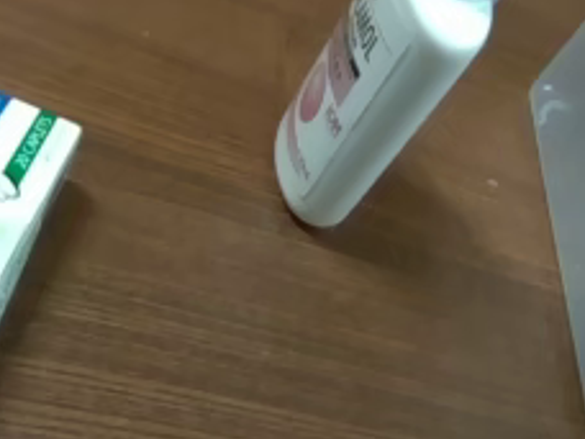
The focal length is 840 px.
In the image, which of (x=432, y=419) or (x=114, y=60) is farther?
(x=114, y=60)

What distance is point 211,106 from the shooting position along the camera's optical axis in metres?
0.316

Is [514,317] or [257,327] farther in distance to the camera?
[514,317]

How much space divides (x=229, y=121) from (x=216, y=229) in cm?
5.2

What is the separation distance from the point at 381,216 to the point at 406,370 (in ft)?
0.216

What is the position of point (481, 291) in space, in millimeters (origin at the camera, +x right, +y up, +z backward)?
(73, -28, -321)

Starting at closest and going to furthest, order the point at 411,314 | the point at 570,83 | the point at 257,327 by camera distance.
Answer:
1. the point at 257,327
2. the point at 411,314
3. the point at 570,83

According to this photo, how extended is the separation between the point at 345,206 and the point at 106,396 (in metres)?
0.107

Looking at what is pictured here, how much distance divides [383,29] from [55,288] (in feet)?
0.397

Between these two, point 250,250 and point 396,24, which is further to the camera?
point 250,250

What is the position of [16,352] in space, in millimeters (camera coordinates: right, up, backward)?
(-75, -37, -226)

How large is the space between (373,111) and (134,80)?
9.9 centimetres

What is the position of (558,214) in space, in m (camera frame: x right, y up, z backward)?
(0.115, 0.002, -0.361)

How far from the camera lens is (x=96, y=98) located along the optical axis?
293mm

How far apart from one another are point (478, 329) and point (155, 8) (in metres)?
0.178

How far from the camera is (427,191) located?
342mm

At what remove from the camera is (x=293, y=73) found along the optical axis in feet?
1.147

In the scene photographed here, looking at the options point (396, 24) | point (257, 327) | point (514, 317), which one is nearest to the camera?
point (396, 24)

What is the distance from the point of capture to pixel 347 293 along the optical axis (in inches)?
11.43

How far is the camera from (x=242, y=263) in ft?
0.913

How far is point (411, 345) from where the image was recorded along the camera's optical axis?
11.39 inches

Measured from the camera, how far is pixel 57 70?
0.962 ft

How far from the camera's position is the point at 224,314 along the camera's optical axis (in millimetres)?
263
